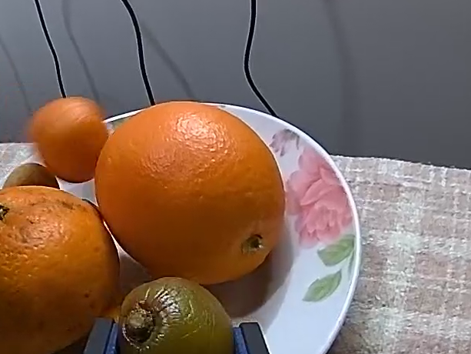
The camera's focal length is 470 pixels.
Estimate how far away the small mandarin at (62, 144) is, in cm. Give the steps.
Physical span ≈ 3.6 cm
Opposite edges: (51, 173), (82, 98)
Span in the image = √((82 - 51)² + (173 - 98)²) = 81 px
Depth = focal length × physical span / span in the image = 470 × 3.6 / 81 = 20.9 cm
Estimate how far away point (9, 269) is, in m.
0.14
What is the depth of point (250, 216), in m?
0.15
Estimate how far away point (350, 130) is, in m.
0.41
